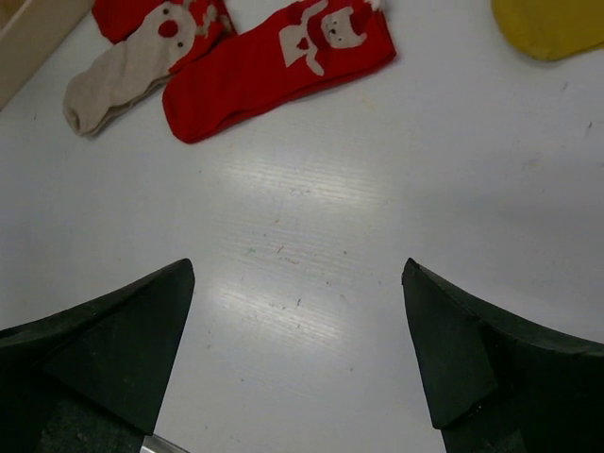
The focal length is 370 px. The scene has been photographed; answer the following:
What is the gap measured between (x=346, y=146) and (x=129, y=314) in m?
0.270

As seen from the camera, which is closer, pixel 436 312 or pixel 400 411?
pixel 436 312

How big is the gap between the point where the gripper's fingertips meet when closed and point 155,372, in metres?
0.061

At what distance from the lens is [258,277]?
360mm

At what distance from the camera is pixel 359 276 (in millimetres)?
327

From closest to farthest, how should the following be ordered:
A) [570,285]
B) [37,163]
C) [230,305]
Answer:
[570,285]
[230,305]
[37,163]

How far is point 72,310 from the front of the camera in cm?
9.4

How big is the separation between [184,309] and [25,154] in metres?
0.495

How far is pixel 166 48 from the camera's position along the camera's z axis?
39.4cm

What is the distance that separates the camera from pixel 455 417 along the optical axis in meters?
0.095

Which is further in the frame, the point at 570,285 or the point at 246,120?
the point at 246,120

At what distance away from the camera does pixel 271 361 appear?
0.350m

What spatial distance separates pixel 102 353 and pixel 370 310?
0.853ft

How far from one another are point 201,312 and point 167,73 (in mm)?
257

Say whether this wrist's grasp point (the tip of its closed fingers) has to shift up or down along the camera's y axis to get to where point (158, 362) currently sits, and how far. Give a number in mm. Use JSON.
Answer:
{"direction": "down", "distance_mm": 26}

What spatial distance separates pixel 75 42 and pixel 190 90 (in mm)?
211

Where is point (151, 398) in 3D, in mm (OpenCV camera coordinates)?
(-49, 54, 113)

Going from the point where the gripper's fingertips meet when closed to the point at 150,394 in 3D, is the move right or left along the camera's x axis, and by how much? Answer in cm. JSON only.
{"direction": "left", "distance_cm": 4.3}

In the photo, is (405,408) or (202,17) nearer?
(405,408)

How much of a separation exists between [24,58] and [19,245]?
24.1cm

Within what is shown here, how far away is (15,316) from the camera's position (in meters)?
0.474

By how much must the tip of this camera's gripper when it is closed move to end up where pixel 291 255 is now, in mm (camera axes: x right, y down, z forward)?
(-12, 10, 201)

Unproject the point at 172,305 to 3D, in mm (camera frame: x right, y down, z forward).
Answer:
(-48, 28, 129)

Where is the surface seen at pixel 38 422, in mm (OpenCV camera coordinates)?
(-50, 37, 68)

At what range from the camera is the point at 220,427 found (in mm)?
363

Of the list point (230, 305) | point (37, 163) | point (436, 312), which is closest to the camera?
point (436, 312)

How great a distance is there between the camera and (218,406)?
1.200ft
